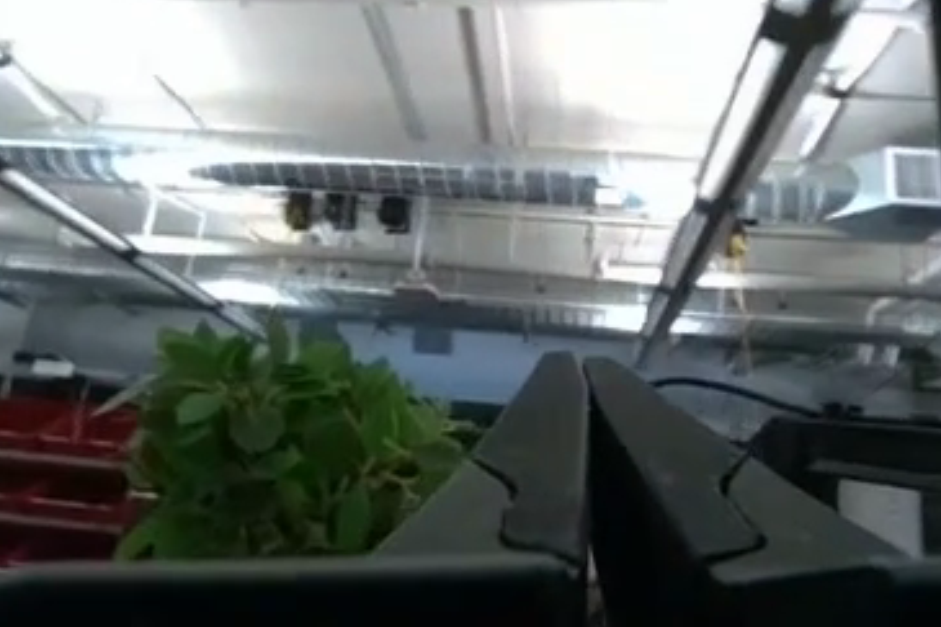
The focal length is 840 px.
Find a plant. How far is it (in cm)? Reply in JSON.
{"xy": [292, 452], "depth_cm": 38.5}
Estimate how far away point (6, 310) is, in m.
5.19
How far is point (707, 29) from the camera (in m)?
3.03
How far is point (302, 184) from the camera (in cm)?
416.4
